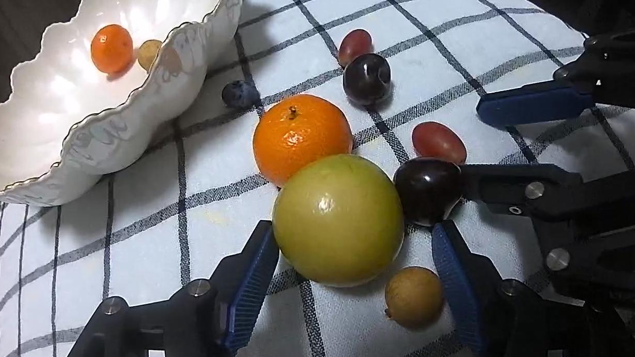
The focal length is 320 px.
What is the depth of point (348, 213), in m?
0.100
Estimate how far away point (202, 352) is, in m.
0.052
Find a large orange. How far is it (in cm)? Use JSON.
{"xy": [302, 138], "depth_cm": 12.8}
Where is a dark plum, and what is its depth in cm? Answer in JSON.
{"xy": [428, 189], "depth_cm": 11.4}
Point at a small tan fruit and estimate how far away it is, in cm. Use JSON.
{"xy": [415, 296], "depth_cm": 9.8}
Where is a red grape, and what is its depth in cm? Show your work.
Location: (438, 143)
Edges: (411, 135), (466, 147)
Size in the image = √((466 − 411)² + (147 − 135)²) = 56 px
Physical size ≈ 2.6 cm
Depth = focal length × physical size / size in the image = 320 × 2.6 / 56 = 14.9 cm
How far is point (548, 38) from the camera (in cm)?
18.3
